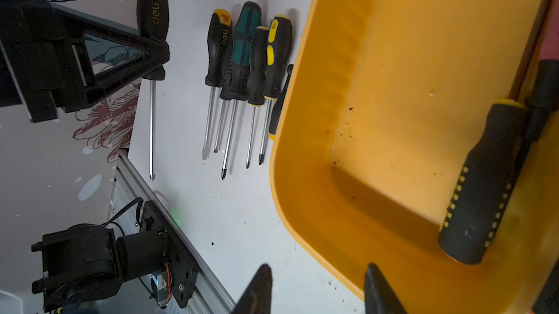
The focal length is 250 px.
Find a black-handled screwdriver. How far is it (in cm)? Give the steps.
Location: (220, 23)
Endpoints: (203, 159), (222, 9)
Size in the image = √((222 − 203)² + (159 − 9)²) = 151 px
Physical size ≈ 19.4 cm
Depth = focal length × physical size ÷ size in the image = 250 × 19.4 ÷ 151 = 32.1 cm
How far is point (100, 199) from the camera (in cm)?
59.4
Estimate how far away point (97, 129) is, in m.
0.54
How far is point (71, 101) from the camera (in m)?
0.17
